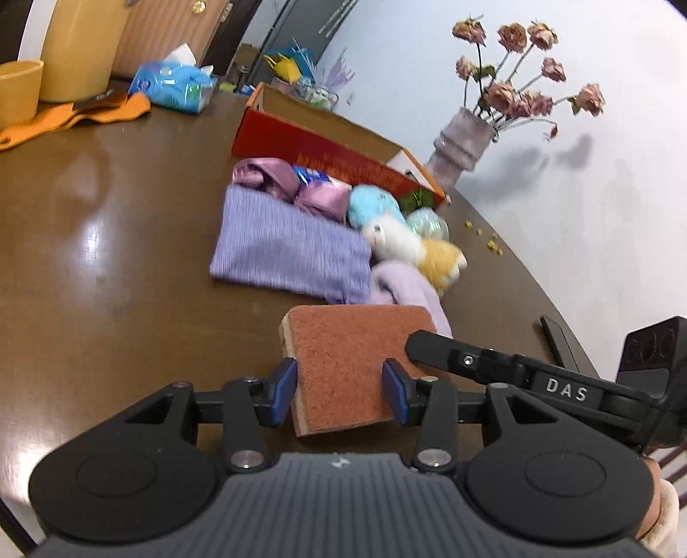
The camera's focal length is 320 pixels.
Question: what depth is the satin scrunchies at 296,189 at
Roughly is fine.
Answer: Approximately 303mm.

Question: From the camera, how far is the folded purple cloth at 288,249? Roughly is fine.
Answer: 244mm.

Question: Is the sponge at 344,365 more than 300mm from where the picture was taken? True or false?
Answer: False

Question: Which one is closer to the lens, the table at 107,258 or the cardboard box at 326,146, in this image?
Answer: The table is nearer.

